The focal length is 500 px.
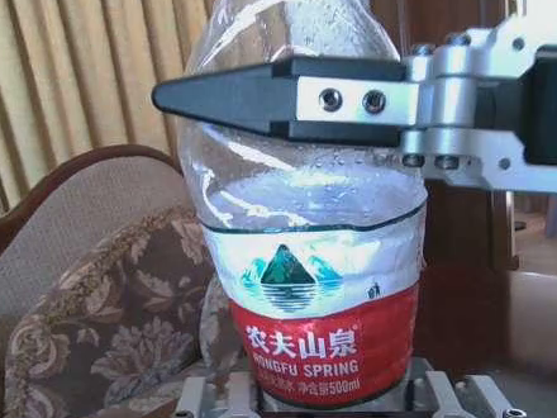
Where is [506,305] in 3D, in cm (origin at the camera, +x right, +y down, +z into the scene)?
(31.8, 13.4, 66.7)

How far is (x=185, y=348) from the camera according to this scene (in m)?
1.491

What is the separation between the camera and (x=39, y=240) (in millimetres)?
1540

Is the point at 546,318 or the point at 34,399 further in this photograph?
the point at 34,399

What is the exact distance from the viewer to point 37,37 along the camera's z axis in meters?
2.115

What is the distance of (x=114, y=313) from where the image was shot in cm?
140.9

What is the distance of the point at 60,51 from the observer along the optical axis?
216.2 centimetres

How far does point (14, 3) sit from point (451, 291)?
6.758ft

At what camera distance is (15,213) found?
154.7cm

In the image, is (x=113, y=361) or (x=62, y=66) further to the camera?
(x=62, y=66)

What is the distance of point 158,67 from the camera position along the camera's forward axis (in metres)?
2.465

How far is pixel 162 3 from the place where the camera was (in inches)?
97.02

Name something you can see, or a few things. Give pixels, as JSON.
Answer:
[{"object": "bottle", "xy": [317, 272]}]

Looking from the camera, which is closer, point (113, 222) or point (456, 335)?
point (456, 335)

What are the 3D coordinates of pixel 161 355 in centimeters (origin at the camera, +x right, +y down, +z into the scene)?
(-34.0, 42.7, 143.8)

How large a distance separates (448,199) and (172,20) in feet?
5.127

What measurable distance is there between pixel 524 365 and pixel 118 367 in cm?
112.5

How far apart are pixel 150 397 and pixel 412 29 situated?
5.697ft
